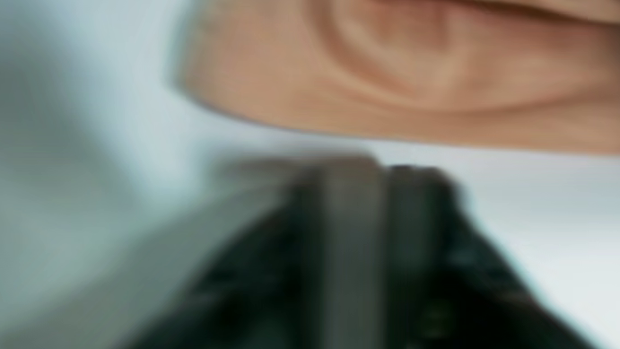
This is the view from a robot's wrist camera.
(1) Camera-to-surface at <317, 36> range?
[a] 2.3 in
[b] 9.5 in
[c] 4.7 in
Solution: [c] 4.7 in
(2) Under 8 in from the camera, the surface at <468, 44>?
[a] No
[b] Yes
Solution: [b] Yes
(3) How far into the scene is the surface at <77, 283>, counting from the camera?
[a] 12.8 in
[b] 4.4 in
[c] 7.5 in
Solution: [b] 4.4 in
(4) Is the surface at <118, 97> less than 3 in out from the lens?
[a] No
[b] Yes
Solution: [a] No
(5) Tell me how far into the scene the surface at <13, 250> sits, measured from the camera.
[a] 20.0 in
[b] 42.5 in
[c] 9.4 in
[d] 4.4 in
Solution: [d] 4.4 in
